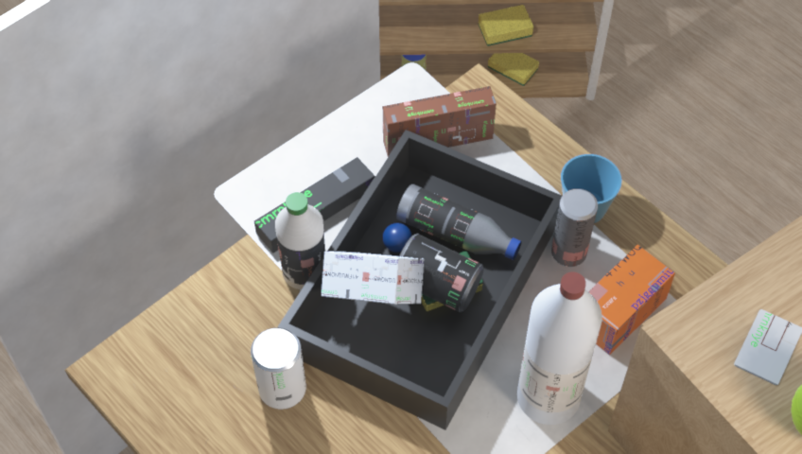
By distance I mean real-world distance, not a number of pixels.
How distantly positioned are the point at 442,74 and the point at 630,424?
1.672m

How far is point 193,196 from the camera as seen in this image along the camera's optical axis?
2288mm

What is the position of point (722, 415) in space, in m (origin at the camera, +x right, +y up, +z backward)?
(0.364, -0.214, -1.484)

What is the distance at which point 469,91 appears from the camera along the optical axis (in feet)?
6.556

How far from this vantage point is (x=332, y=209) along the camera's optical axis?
1969mm

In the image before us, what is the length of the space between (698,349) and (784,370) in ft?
0.327

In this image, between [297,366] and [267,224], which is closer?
[297,366]

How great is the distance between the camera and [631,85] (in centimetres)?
324.5

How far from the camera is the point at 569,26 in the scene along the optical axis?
3110 millimetres

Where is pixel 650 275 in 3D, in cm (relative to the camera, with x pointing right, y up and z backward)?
(35.0, -6.8, -184.1)

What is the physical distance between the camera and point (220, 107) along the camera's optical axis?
7.127ft

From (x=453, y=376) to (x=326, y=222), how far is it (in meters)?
0.318

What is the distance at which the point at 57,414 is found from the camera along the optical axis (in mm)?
2439

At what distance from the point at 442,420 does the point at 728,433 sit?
42.4cm

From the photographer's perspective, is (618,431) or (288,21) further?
(288,21)

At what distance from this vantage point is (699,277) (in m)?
1.926

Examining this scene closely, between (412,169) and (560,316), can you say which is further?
(412,169)
